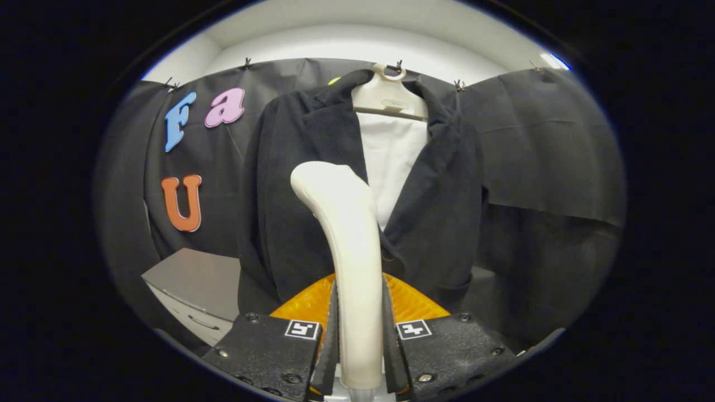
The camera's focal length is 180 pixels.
Which object, the garment steamer near (348, 268) or the white shirt near (391, 162), has more distance to the camera?
The white shirt is deeper.
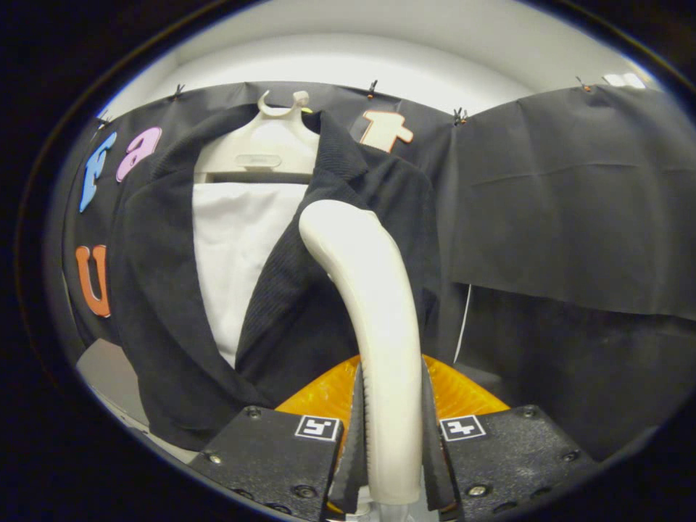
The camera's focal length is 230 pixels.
Which object, the garment steamer near (367, 304) or the spot at (524, 346), has more distance to the camera?
The spot at (524, 346) is deeper.
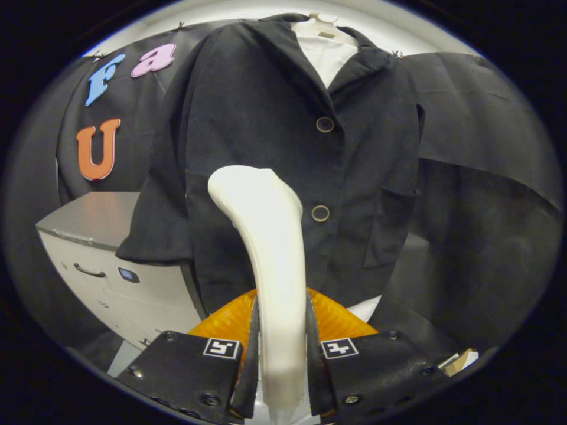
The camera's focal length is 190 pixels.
Which object, the spot at (146, 170) or the white garment steamer near (268, 236), has more distance to the camera?
The spot at (146, 170) is deeper.
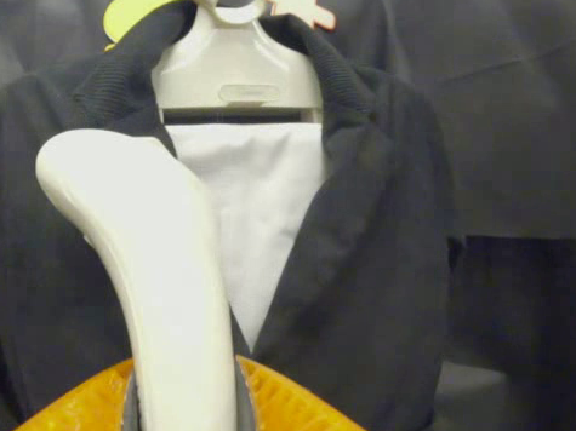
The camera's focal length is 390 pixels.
Which object, the garment steamer near (164, 309) or the white lining panel near (261, 212), has more distance to the camera?
The white lining panel is deeper.
